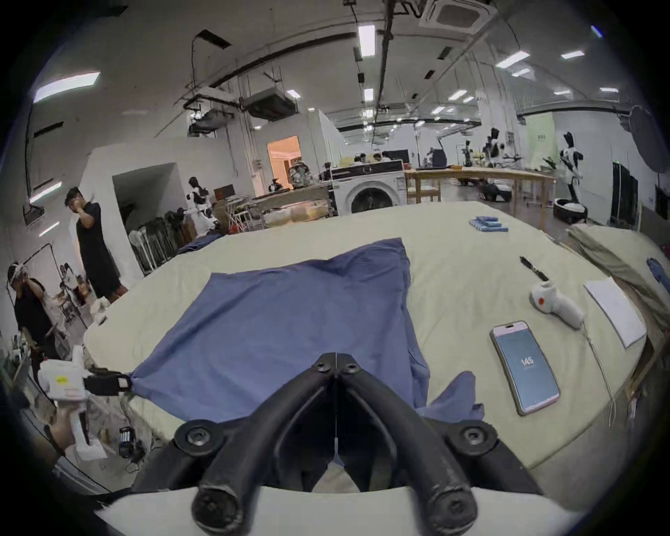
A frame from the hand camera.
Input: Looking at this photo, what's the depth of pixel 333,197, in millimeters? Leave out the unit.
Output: 1635
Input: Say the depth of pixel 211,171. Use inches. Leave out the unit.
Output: 186.0
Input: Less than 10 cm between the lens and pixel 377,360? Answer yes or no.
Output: No.
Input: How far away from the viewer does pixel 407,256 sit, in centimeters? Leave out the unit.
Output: 52.6
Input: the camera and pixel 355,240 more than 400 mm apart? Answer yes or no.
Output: Yes.
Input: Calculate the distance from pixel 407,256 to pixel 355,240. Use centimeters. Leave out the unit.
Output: 23.5
